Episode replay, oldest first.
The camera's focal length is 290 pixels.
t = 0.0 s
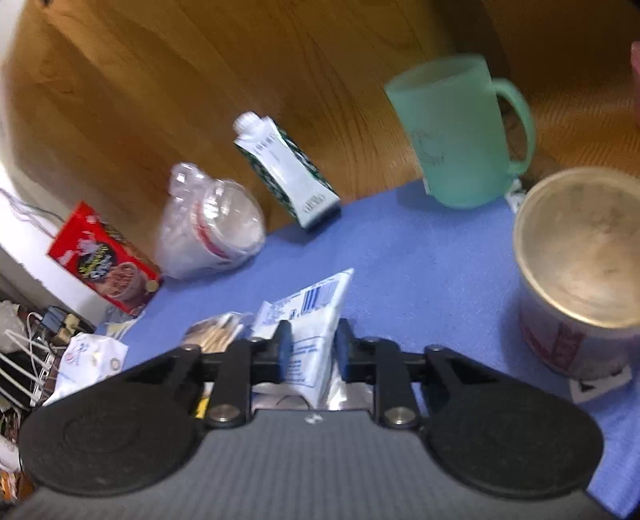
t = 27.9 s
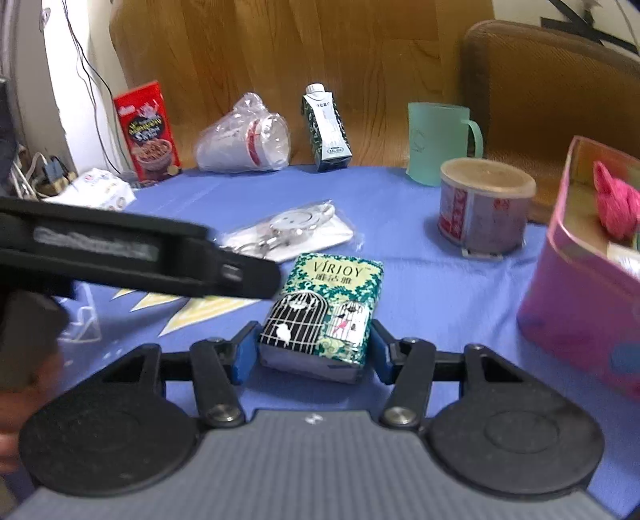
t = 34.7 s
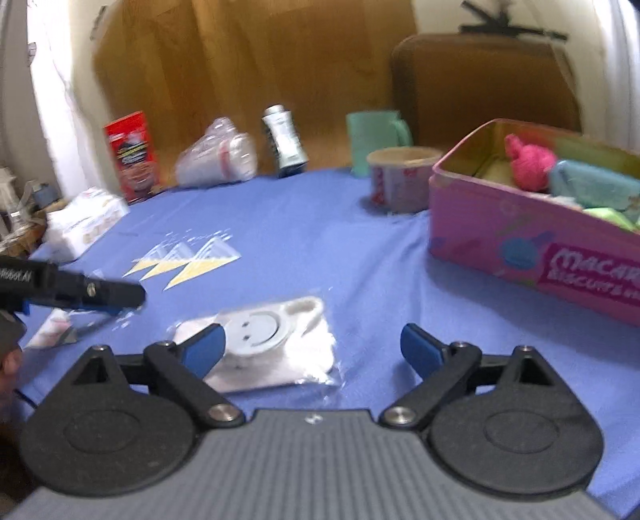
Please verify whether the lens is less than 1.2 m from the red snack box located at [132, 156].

yes

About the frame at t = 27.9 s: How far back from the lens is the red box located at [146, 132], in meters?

About 0.444 m from the camera.

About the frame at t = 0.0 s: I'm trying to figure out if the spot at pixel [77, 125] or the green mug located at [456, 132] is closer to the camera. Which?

That would be the green mug located at [456, 132].

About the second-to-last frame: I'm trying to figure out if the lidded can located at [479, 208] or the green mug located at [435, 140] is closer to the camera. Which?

The lidded can is closer.

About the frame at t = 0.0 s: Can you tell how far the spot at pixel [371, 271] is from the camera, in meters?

Looks like 0.222 m.

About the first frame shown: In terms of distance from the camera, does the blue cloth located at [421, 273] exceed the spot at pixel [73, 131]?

no

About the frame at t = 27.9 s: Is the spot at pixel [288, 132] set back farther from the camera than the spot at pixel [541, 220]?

yes

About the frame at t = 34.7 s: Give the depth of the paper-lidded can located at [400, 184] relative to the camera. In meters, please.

The depth is 0.288 m.

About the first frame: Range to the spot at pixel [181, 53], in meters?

About 0.270 m from the camera.

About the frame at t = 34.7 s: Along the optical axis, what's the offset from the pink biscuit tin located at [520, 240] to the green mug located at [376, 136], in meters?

The green mug located at [376, 136] sits 0.246 m further back.

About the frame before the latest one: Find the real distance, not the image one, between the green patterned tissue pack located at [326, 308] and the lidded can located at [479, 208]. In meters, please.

About 0.149 m.

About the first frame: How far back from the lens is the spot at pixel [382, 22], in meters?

It's roughly 0.221 m from the lens.

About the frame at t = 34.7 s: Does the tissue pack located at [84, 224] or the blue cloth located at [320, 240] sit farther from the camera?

The tissue pack sits farther back.

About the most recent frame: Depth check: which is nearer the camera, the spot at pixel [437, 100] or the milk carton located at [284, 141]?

Looks like the spot at pixel [437, 100].

